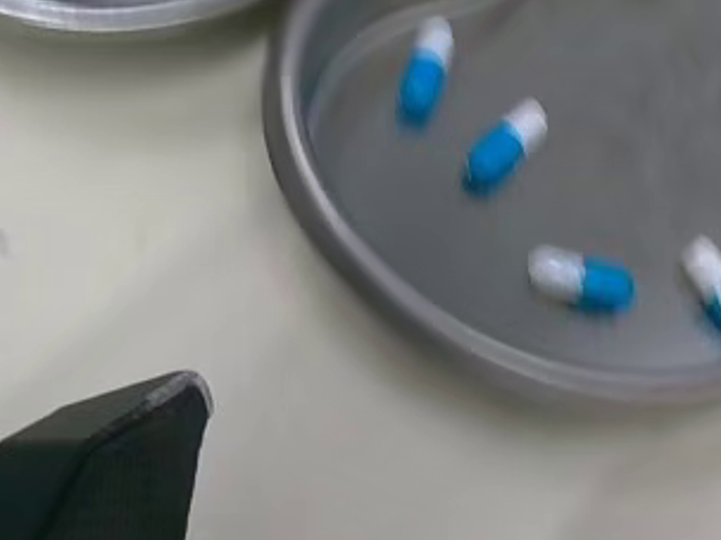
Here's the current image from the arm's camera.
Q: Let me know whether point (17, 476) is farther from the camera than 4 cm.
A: yes
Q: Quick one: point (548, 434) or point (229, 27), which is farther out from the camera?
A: point (229, 27)
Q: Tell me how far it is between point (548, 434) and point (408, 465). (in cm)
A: approximately 2.6 cm
